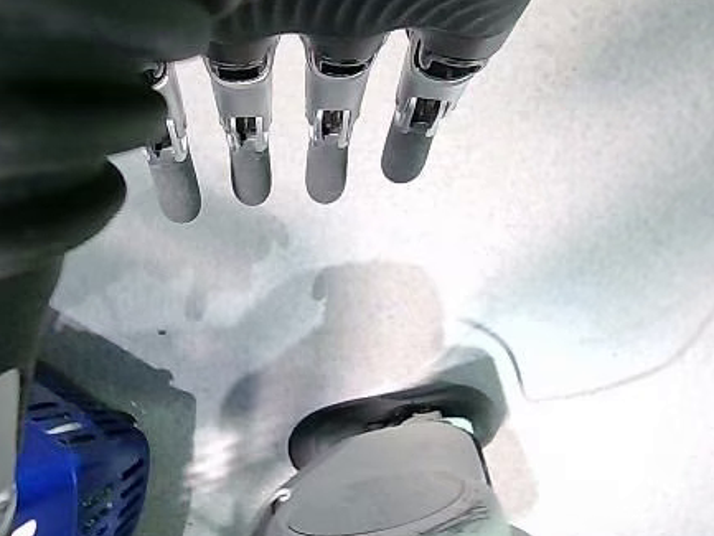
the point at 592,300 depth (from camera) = 0.577 m
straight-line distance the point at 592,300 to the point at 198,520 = 0.483 m
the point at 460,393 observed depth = 0.565 m
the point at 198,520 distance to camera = 0.554 m
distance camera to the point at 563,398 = 0.569 m
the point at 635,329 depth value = 0.576 m
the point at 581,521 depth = 0.563 m
